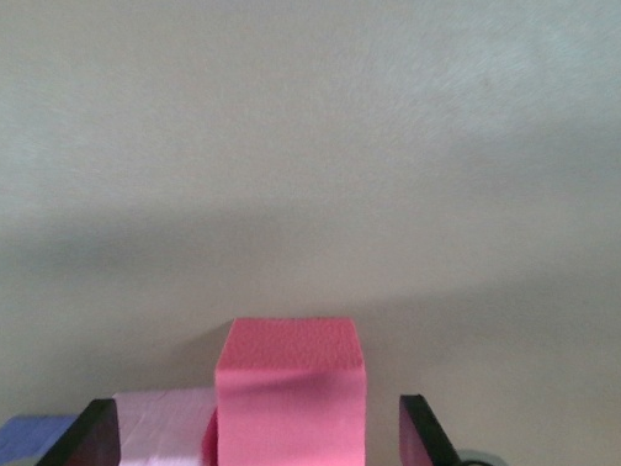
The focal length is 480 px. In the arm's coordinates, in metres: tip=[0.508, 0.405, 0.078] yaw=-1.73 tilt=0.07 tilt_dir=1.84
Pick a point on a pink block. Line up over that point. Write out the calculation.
Pink block: at (291, 375)
Going straight down, the gripper lands at: (266, 380)
Gap right in the picture ≈ 0.009 m
Gap up in the picture ≈ 0.002 m
Picture right, in the arm's axes = (cos(yaw), sin(yaw)) = (cos(-1.73), sin(-1.73)) = (-0.159, -0.987)
Picture up, in the arm's axes = (-sin(yaw), cos(yaw)) = (0.987, -0.159)
Move = gap right × picture right + gap up × picture up = 0.009 × (-0.159, -0.987) + 0.002 × (0.987, -0.159) = (0.001, -0.009) m
Goal = tip + move = (0.508, 0.405) + (0.001, -0.009) = (0.509, 0.396) m
Distance to move = √(0.001² + (-0.009)²) = 0.009 m
Lined up to begin with (within 0.02 m)? 0.009 < 0.02, so yes
